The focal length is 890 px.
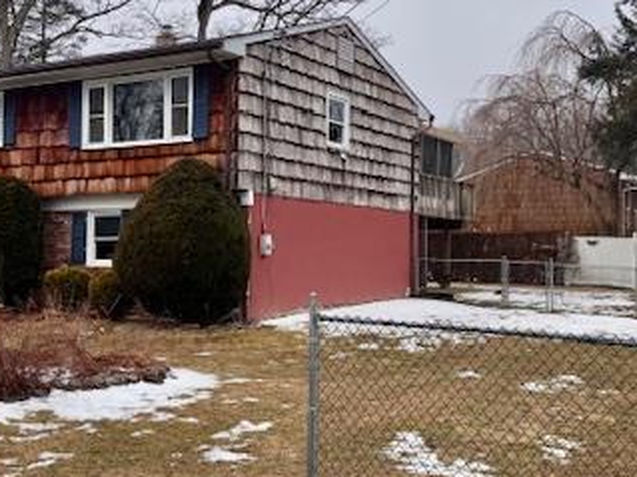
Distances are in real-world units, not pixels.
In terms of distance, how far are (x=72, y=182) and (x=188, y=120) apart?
288 cm

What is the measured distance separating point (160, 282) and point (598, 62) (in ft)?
72.9

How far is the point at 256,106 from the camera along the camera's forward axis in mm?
15476

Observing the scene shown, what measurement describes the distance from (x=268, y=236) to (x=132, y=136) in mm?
3162

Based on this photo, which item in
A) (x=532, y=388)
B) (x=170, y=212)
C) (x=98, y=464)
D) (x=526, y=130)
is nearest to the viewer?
(x=98, y=464)

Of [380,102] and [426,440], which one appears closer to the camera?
[426,440]

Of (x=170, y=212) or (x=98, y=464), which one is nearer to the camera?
(x=98, y=464)

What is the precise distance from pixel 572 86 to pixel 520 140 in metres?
2.77

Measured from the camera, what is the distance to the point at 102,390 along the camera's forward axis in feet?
27.1

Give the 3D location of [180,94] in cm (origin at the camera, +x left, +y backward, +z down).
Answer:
(247, -1574, -257)

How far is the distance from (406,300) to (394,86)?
16.2 ft

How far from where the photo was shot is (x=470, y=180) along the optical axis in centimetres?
3171

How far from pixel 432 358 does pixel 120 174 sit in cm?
763

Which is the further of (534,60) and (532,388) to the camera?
(534,60)

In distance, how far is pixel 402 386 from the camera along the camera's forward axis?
9.16 meters

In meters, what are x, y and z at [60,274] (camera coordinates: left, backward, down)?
(4.65, -15.87, 0.65)

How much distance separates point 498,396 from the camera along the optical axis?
860 cm

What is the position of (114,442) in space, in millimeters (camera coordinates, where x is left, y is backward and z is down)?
(1496, -6498, 1493)

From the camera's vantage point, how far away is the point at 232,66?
1508 centimetres

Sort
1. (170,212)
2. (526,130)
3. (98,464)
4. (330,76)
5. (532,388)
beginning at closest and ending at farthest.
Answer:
(98,464), (532,388), (170,212), (330,76), (526,130)

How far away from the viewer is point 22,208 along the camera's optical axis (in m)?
16.6

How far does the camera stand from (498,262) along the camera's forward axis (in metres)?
28.0

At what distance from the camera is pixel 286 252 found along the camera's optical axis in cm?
1655
